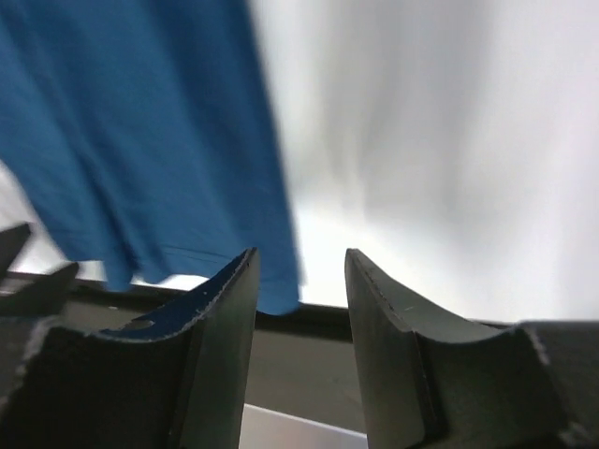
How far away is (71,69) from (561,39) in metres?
0.225

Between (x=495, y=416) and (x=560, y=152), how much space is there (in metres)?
0.134

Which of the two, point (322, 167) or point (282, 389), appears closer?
point (322, 167)

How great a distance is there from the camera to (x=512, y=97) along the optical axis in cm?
13.3

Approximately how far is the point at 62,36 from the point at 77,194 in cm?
11.8

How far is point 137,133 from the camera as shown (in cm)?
21.4

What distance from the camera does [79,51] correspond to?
18.8 cm

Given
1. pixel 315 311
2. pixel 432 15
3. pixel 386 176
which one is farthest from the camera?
pixel 315 311

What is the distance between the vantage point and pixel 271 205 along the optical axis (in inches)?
8.13

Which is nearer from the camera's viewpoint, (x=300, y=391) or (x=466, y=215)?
(x=466, y=215)

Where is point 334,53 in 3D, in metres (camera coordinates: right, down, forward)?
(0.012, -0.072, 0.146)

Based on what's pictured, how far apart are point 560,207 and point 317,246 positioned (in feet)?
0.385

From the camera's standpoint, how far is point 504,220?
162 millimetres

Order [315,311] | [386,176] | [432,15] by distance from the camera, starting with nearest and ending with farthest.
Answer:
[432,15] → [386,176] → [315,311]

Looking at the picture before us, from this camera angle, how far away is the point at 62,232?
309 mm

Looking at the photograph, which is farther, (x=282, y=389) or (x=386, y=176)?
(x=282, y=389)

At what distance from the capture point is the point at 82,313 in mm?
326

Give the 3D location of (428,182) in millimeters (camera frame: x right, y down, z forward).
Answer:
(55, -22, 165)

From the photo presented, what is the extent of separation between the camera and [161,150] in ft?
0.703

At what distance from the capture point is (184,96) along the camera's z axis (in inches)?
7.02

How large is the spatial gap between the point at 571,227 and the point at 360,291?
0.343ft

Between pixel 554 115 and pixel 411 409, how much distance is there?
0.123 m

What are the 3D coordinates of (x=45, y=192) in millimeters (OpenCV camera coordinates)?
(-203, -32, 284)
